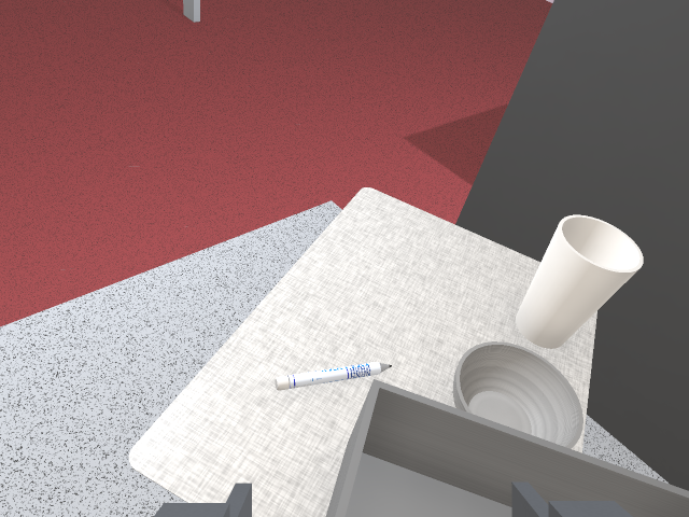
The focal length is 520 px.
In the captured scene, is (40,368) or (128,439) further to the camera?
(40,368)

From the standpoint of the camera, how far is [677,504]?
308mm

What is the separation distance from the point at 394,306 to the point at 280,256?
0.391ft

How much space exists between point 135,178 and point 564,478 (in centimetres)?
154.2

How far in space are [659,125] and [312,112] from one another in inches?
64.81

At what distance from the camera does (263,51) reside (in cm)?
249.2

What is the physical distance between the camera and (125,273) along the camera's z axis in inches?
51.63

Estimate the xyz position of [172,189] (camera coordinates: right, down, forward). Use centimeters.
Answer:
(-52.8, -21.3, 159.3)

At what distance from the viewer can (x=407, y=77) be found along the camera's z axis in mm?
2614

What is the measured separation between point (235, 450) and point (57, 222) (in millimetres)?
1274

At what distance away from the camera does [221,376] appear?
39.1cm

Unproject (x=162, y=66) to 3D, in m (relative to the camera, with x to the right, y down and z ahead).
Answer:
(-0.764, -0.804, 2.170)

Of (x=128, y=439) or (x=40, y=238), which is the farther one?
(x=40, y=238)

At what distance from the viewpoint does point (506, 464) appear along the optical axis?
0.33 m

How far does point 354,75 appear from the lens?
2493 mm

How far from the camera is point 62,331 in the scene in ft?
1.29

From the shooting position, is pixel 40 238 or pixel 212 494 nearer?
pixel 212 494
